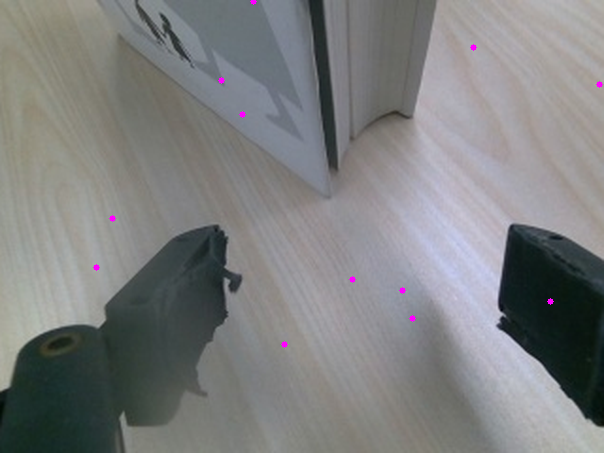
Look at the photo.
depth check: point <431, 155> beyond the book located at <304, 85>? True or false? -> True
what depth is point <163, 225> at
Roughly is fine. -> 18 cm
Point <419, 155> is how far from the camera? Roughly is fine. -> 17 cm
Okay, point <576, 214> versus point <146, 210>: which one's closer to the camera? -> Point <576, 214>
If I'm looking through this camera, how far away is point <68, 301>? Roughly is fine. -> 17 cm
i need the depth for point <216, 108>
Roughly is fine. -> 19 cm
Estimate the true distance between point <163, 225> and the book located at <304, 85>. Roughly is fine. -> 9 cm
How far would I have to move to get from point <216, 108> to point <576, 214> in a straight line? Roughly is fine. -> 16 cm
